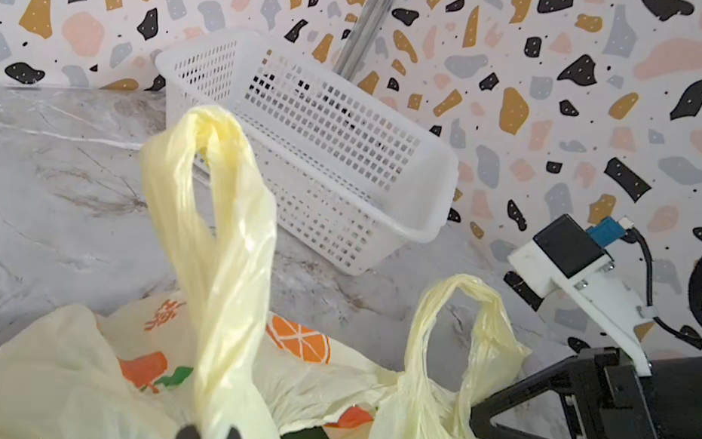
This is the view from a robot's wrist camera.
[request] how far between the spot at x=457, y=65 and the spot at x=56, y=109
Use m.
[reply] approx. 0.605 metres
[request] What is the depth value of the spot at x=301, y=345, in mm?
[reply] approx. 314 millimetres
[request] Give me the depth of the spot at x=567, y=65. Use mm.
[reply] approx. 768 millimetres
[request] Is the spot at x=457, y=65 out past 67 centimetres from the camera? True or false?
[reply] true
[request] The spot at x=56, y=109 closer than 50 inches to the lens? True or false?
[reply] true
